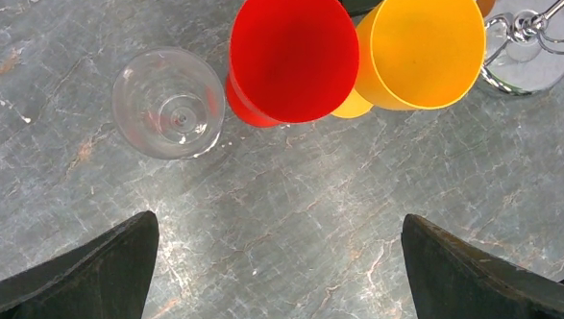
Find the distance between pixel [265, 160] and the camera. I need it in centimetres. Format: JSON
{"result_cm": 41.5}
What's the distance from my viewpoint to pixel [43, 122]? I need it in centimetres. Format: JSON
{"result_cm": 37.9}
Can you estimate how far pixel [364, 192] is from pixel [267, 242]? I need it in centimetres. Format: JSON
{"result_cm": 11.4}
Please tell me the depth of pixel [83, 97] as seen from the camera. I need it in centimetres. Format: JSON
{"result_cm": 38.4}
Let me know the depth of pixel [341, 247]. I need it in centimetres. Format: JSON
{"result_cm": 43.1}
